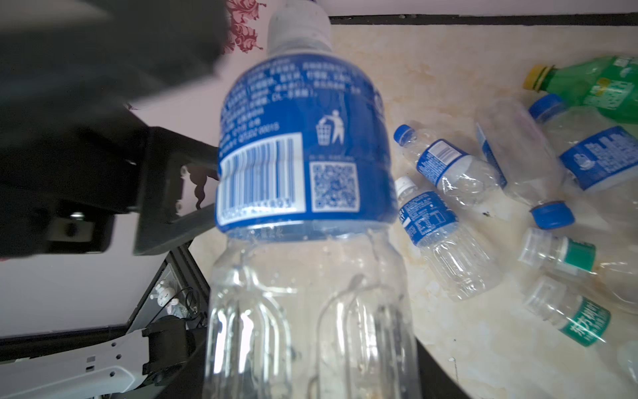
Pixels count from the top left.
**Which is farther away in this picture, the spot at pixel 423,122 or the spot at pixel 258,126?**
the spot at pixel 423,122

**Say whether the spot at pixel 415,107 is located less than 50 centimeters from the camera that shot this. Reply YES or NO.**
YES

**farther from camera: the spot at pixel 61,185 than the spot at pixel 414,274? Reply YES or NO.**
NO

**whether the spot at pixel 191,285 is farther from the viewer than the spot at pixel 98,172
Reply YES or NO.**
YES

**How far do you reckon the spot at pixel 415,107 is from the spot at pixel 258,126?**
about 41.9 centimeters

